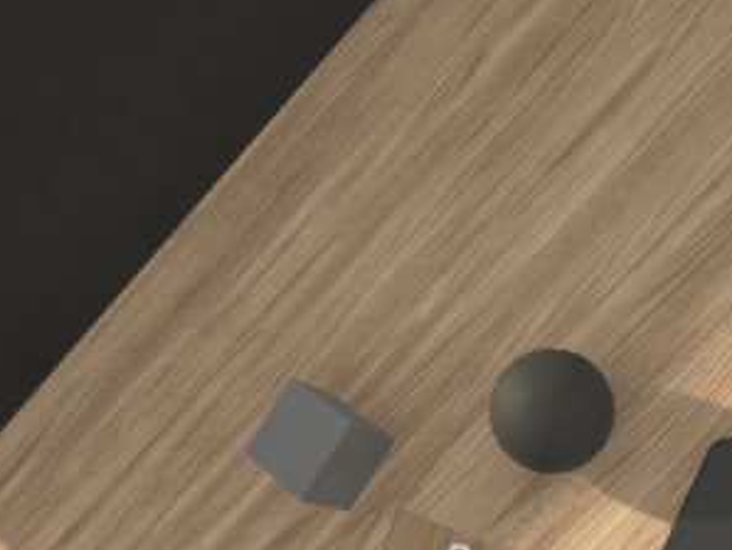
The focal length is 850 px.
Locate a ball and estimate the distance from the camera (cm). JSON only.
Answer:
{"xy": [550, 410], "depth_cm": 34.7}

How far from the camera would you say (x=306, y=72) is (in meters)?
0.725

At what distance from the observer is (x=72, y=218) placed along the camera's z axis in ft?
2.242

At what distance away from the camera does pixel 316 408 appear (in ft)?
1.378

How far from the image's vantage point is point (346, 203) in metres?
0.518

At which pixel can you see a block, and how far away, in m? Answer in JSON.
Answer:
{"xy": [319, 447], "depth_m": 0.411}

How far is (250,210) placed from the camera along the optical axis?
556 mm

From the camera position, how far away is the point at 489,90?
49.4 cm

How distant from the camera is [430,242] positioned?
1.564 feet
